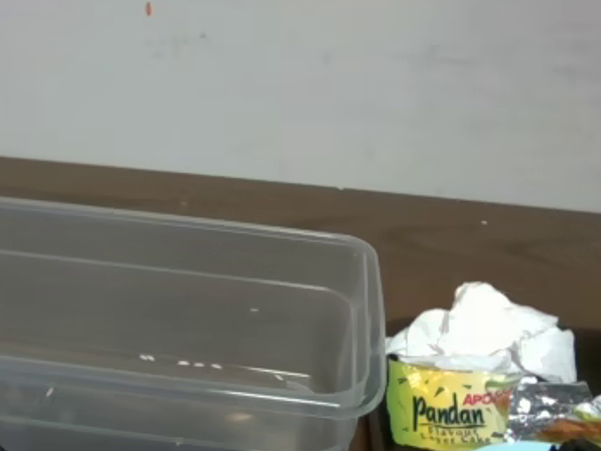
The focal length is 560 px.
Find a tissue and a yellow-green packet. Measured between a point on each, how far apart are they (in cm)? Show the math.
Tissue: at (493, 336), depth: about 35.3 cm
Yellow-green packet: at (446, 403), depth: about 32.2 cm
Offset in the image plane: about 5.2 cm
Depth offset = 35.3 - 32.2 = 3.1 cm
Straight-line distance = sqrt(offset in the image plane^2 + depth offset^2) = sqrt(5.2^2 + 3.1^2) = 6.1 cm
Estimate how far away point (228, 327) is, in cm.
33.9
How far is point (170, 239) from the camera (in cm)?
31.6
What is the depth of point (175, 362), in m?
0.353
